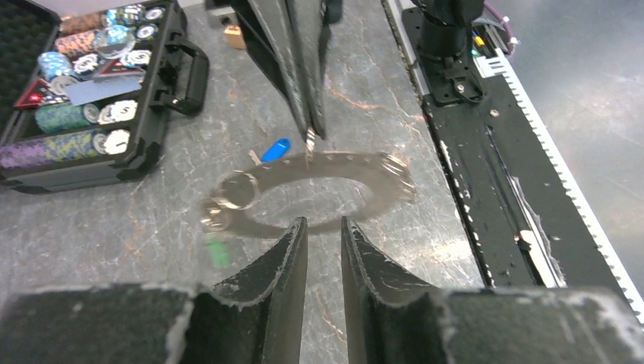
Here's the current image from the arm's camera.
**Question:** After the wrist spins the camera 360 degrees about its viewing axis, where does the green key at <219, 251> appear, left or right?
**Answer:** Left.

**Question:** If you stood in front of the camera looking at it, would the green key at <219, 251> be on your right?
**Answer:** Yes.

